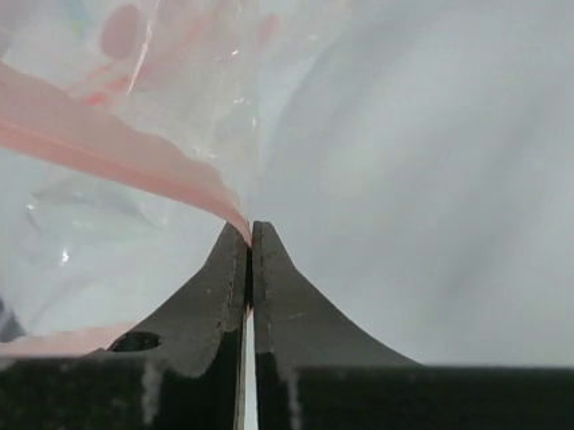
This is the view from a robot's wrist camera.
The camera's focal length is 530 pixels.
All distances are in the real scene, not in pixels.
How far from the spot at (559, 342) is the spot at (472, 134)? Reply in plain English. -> The segment joining the spot at (472, 134) and the spot at (559, 342) has a length of 13.8cm.
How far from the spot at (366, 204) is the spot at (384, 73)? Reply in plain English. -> The segment joining the spot at (384, 73) and the spot at (366, 204) has a length of 9.0cm.
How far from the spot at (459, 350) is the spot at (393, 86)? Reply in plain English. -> The segment joining the spot at (393, 86) and the spot at (459, 350) has a length of 17.8cm.
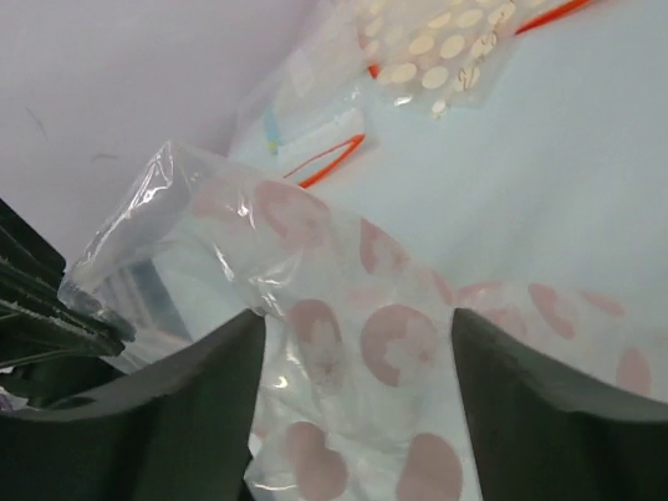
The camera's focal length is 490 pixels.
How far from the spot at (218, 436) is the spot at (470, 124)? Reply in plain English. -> The segment joining the spot at (470, 124) and the spot at (218, 436) has a length of 38.6cm.
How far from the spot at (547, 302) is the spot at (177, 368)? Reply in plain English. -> The segment joining the spot at (177, 368) and the spot at (547, 302) has a length of 28.3cm.
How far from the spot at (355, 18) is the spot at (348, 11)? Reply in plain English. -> The segment joining the spot at (348, 11) and the spot at (355, 18) has a length of 2.1cm.
